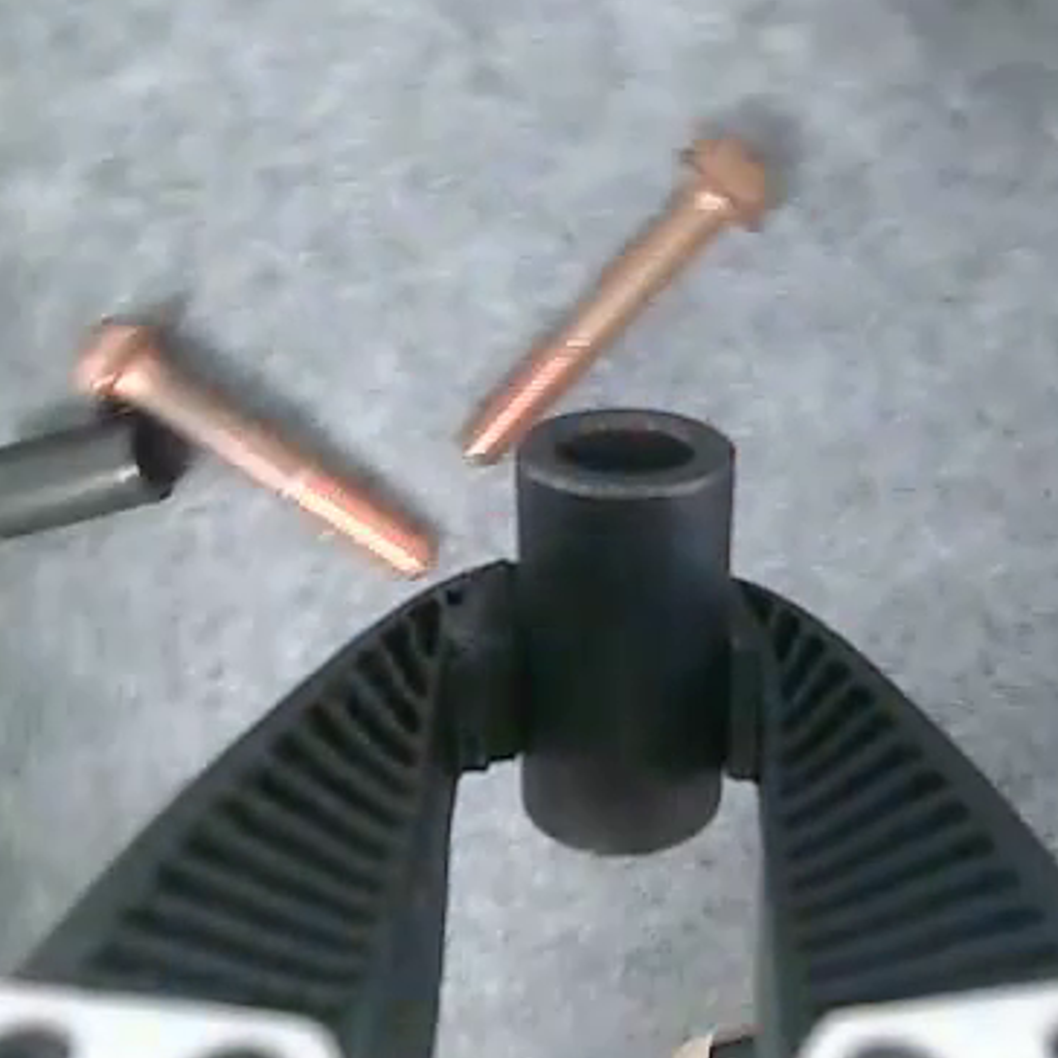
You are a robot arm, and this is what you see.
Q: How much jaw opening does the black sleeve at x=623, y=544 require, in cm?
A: Around 1.9 cm across.
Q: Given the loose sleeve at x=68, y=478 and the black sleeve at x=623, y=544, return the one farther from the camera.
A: The loose sleeve is more distant.
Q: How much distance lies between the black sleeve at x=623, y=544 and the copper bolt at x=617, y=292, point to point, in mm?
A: Just about 137 mm.
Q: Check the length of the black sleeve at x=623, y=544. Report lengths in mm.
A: Probably 40 mm.
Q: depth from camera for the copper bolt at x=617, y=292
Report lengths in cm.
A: Close to 23.8 cm.
